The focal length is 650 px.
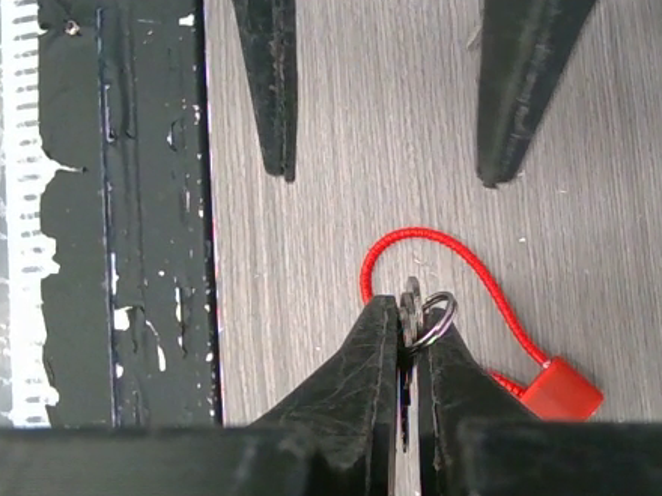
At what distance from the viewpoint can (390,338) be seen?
0.388 feet

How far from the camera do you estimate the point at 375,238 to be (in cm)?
35.4

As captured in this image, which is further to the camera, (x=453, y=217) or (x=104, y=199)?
(x=104, y=199)

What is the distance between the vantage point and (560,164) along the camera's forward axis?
0.327 metres

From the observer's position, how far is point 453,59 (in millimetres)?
347

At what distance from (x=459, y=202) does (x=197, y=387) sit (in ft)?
0.590

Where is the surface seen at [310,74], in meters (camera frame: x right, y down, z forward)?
(-0.010, -0.098, 0.371)

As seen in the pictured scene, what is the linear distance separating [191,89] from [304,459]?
37.5 centimetres

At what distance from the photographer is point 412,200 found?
0.349 meters

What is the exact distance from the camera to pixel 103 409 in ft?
1.292

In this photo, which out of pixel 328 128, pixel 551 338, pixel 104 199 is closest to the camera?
pixel 551 338

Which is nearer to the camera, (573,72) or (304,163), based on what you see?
(573,72)

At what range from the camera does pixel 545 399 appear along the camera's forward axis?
1.003 feet

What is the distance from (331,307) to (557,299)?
0.397 ft

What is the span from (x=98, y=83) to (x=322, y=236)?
0.166 m

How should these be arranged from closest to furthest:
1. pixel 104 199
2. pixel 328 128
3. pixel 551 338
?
pixel 551 338
pixel 328 128
pixel 104 199

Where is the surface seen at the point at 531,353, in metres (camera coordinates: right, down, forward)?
(0.101, 0.053, 0.315)

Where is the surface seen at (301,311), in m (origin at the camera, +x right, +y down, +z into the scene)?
(-0.014, 0.035, 0.365)

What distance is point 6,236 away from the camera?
419 millimetres

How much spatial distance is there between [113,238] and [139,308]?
0.044 m

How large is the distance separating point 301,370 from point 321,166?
0.113m

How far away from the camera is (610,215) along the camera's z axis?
12.52 inches

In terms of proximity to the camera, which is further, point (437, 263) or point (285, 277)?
point (285, 277)
